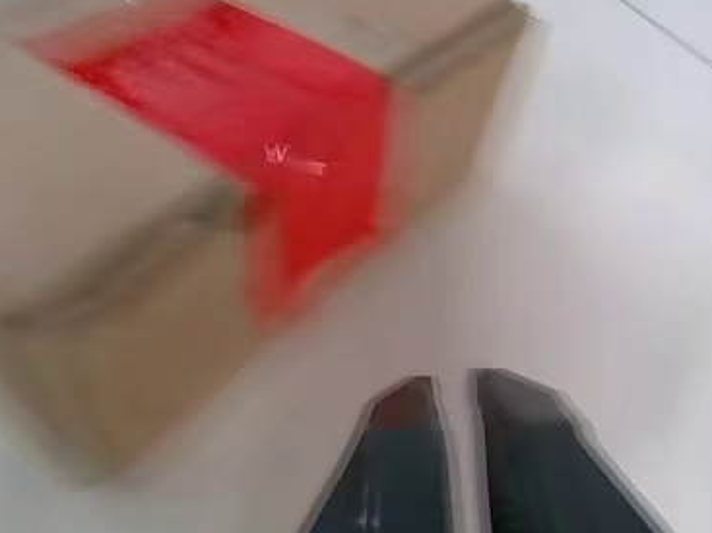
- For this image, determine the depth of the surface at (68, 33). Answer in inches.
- Roughly 7.0 inches.
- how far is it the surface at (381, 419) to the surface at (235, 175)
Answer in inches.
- About 3.2 inches apart.
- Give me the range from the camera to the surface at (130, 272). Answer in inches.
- Close to 5.3 inches.
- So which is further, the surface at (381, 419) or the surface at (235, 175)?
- The surface at (235, 175), by depth.
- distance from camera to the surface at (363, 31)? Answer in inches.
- That's 7.4 inches.
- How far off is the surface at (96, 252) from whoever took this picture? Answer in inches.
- Maybe 5.2 inches.
